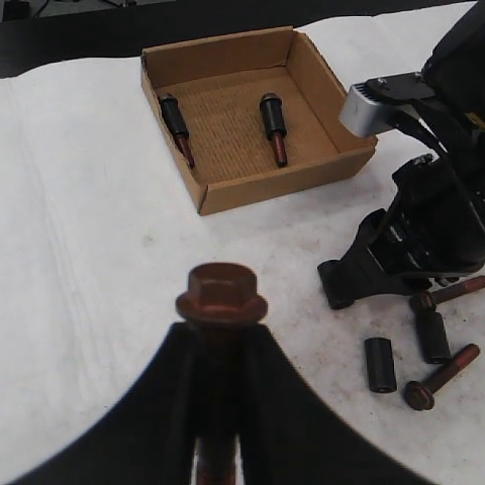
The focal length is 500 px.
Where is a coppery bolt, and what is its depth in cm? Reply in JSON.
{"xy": [222, 295], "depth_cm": 10.5}
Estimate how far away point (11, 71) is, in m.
0.445
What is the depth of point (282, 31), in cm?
46.9
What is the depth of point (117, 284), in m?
0.353
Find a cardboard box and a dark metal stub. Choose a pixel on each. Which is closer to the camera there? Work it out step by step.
Cardboard box: pixel (218, 76), depth ~ 48.0 cm
Dark metal stub: pixel (382, 381), depth ~ 32.8 cm
Comparison: 32.8 < 48.0
Answer: dark metal stub
